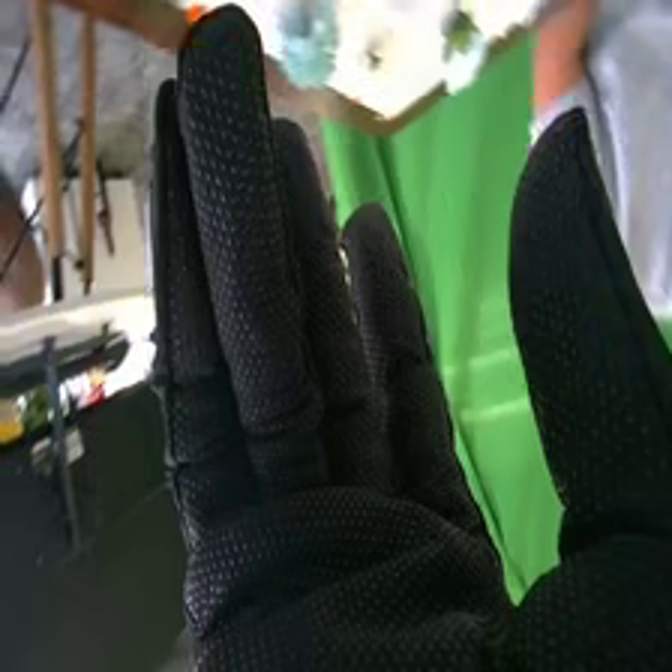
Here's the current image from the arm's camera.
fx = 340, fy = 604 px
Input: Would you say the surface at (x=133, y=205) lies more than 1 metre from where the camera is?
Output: Yes
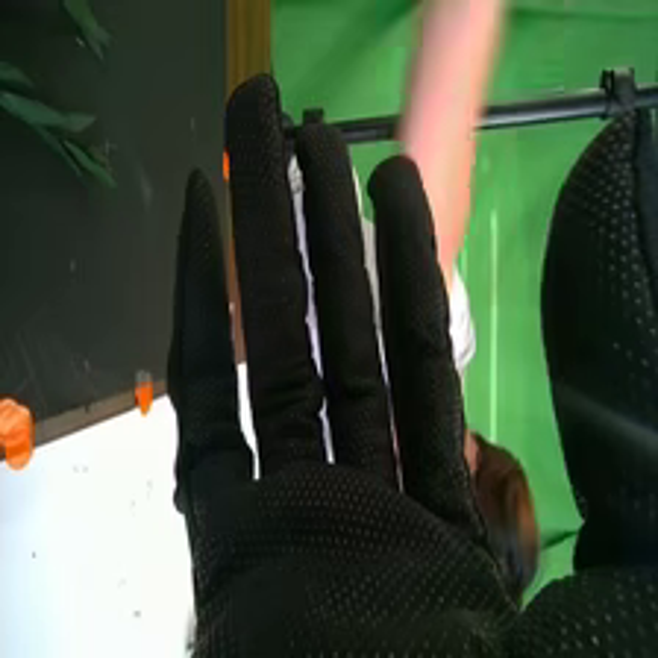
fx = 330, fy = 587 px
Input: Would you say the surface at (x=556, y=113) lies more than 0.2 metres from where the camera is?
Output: Yes
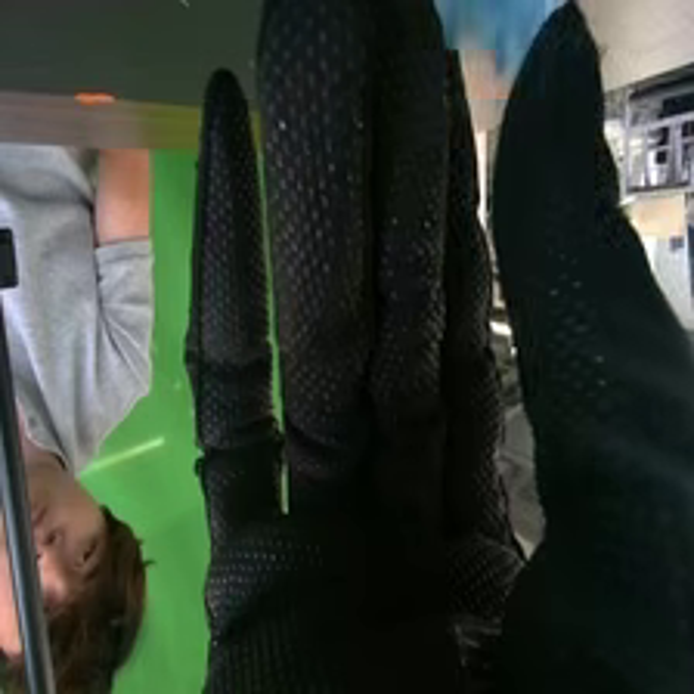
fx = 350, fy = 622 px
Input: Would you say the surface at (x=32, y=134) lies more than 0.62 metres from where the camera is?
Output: No
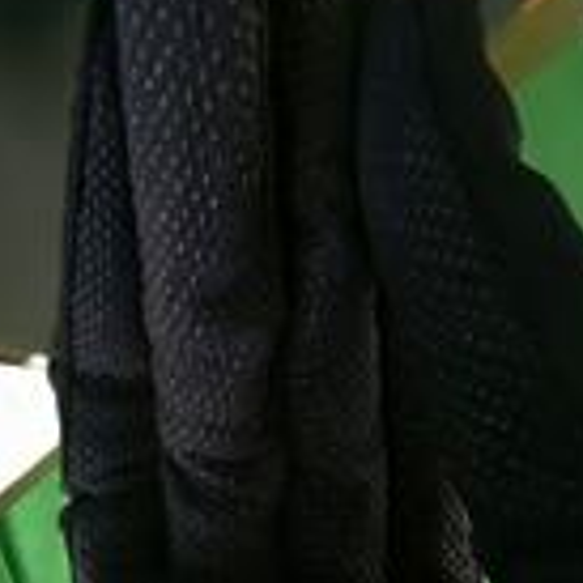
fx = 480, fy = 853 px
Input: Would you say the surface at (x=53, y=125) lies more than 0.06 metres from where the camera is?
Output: Yes
